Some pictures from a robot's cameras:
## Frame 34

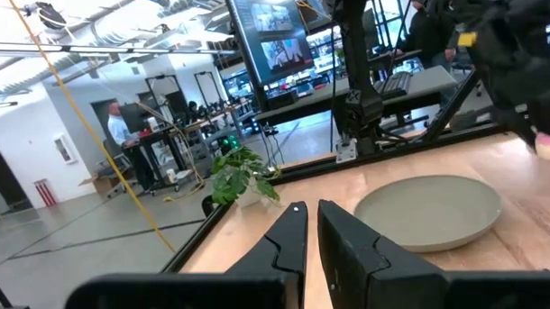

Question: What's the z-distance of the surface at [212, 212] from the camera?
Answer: roughly 27.7 inches

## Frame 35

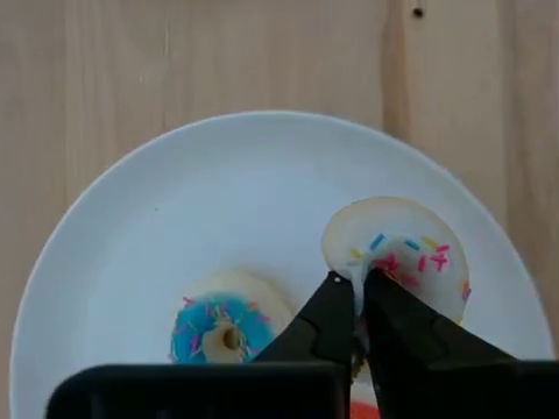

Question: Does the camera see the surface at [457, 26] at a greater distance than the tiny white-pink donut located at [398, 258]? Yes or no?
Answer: yes

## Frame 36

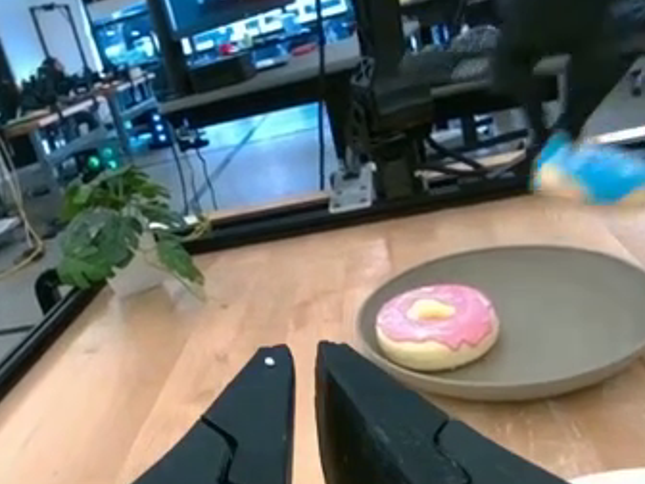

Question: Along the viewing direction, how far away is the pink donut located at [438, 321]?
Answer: roughly 16.9 inches

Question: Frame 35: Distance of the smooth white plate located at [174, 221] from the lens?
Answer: roughly 5.8 inches

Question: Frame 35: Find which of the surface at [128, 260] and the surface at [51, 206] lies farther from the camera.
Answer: the surface at [51, 206]

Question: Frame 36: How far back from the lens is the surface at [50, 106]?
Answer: roughly 163.6 inches

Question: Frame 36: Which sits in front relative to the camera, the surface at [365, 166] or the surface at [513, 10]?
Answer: the surface at [513, 10]

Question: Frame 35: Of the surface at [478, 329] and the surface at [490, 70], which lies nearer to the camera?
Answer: the surface at [478, 329]

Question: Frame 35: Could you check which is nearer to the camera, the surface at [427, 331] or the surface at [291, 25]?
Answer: the surface at [427, 331]

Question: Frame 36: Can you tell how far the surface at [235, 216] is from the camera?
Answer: roughly 31.5 inches

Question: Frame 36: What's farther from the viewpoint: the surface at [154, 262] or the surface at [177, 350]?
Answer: the surface at [154, 262]

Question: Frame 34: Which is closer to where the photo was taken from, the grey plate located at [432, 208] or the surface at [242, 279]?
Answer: the surface at [242, 279]

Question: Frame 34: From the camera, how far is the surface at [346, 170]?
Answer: roughly 28.0 inches

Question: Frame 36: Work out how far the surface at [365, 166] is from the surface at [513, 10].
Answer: roughly 16.6 inches

